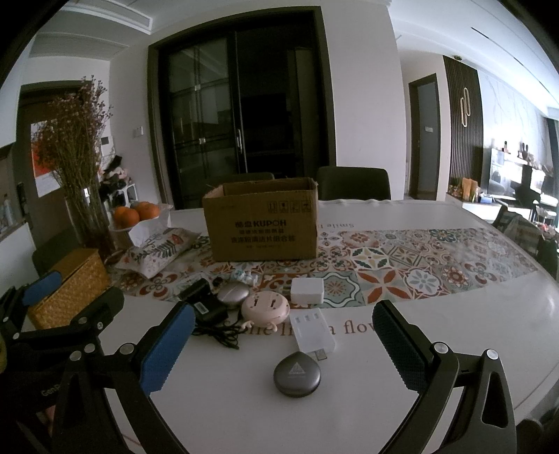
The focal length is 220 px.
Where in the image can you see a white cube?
[307, 291]

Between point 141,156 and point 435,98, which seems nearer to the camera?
point 141,156

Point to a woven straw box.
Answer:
[70, 285]

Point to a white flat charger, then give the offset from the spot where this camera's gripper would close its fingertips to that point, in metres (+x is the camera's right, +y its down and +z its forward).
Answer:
[310,331], offset (0.036, 0.086, 0.143)

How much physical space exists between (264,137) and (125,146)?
1.394 metres

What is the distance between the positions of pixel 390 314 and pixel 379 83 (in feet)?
5.893

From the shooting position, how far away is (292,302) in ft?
1.123

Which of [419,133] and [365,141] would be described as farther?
[419,133]

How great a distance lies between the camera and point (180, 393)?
7.77 inches

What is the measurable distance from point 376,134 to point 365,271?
1.429 meters

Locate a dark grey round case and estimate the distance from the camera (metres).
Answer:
(297, 374), 0.202 metres

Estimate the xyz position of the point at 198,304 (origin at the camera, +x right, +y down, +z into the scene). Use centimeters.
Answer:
(-13.3, 10.1, 31.3)

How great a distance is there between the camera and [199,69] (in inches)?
51.66

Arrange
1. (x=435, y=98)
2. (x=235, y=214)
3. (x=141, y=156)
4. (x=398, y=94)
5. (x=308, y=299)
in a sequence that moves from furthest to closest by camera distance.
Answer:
(x=435, y=98), (x=141, y=156), (x=398, y=94), (x=235, y=214), (x=308, y=299)

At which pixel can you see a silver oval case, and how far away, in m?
(232, 294), 0.334 m

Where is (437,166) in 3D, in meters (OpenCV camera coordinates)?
(2.211, -1.056, 2.367)

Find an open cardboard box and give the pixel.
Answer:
(263, 223)

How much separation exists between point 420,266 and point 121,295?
0.496m

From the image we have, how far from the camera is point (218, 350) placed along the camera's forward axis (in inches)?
10.40

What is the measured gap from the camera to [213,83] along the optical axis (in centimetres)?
138.3

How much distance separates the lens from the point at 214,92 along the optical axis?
1420 millimetres

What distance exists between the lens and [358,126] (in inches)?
54.42

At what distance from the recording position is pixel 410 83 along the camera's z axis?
95.40 inches
